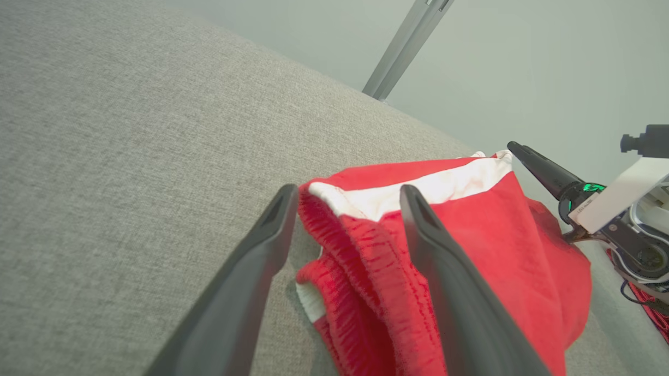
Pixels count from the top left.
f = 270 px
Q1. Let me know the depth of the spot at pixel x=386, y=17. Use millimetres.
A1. 536 millimetres

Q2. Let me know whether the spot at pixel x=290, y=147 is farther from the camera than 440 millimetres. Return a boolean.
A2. False

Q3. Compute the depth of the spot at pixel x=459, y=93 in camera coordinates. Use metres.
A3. 0.65 metres

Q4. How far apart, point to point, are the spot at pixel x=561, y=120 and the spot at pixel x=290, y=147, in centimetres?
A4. 82 centimetres

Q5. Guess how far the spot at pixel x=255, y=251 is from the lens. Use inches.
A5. 3 inches

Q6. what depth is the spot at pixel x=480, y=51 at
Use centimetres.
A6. 58 centimetres

